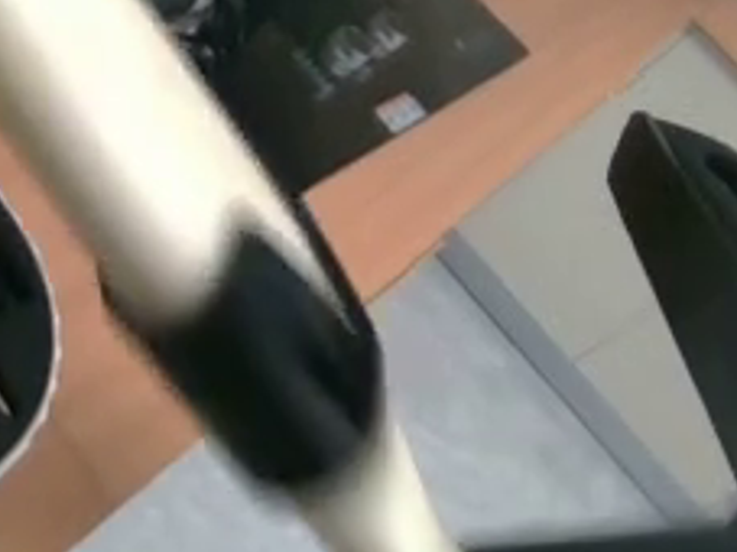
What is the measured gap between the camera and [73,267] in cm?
53.9

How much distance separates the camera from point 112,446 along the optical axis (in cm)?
50.8

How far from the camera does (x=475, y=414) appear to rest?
2202 millimetres

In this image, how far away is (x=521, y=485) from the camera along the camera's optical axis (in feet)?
7.136

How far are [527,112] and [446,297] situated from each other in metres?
1.269

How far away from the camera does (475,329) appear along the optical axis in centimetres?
236.3

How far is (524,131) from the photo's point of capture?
1.066m

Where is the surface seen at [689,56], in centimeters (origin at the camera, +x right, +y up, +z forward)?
(43.9, 31.1, 159.3)

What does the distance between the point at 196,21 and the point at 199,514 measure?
3.401 feet

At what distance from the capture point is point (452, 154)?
949 millimetres

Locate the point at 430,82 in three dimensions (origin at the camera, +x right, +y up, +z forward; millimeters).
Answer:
(51, 176, 987)

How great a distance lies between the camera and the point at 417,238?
827 millimetres

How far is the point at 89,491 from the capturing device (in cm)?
48.5

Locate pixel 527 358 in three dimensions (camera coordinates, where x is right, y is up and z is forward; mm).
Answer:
(322, -173, 2398)
